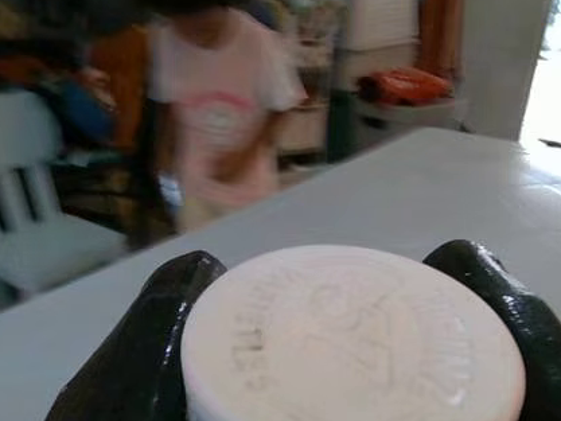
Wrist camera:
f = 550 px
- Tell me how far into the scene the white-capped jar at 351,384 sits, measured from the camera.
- 5.6 centimeters.
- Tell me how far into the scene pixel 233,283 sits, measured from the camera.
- 6.7 centimeters.
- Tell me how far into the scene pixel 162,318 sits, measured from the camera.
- 6.6 centimeters.
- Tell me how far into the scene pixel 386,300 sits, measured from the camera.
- 6.5 centimeters.
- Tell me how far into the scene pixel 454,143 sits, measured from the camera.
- 77.9 centimeters.
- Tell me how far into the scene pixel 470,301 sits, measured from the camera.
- 6.5 centimeters.
